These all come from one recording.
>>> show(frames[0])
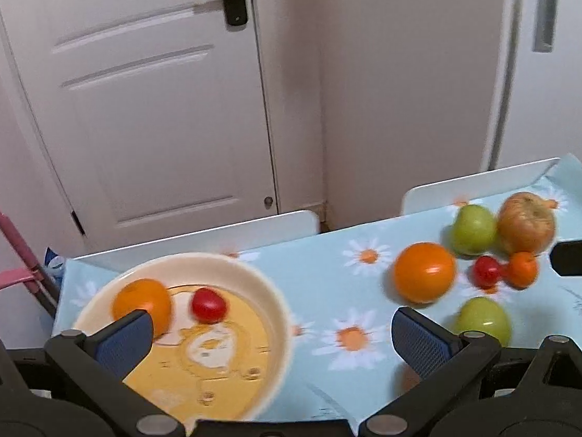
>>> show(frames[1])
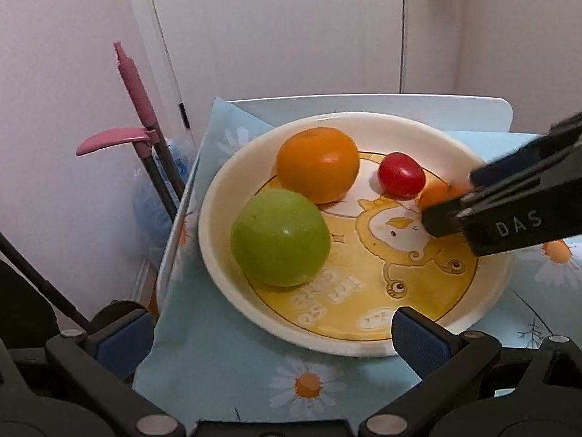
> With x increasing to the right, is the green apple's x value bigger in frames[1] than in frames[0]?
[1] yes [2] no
2
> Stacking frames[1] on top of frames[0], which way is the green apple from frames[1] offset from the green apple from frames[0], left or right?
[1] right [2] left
2
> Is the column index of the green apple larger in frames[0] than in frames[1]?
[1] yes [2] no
1
